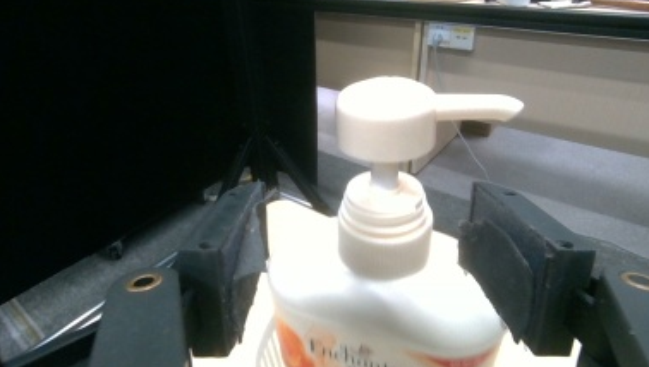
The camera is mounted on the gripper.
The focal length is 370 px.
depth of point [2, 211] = 1018 millimetres
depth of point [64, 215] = 1139 millimetres
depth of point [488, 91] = 1404 millimetres
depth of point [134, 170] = 1243 millimetres
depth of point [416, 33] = 1464 millimetres
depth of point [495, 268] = 88 millimetres
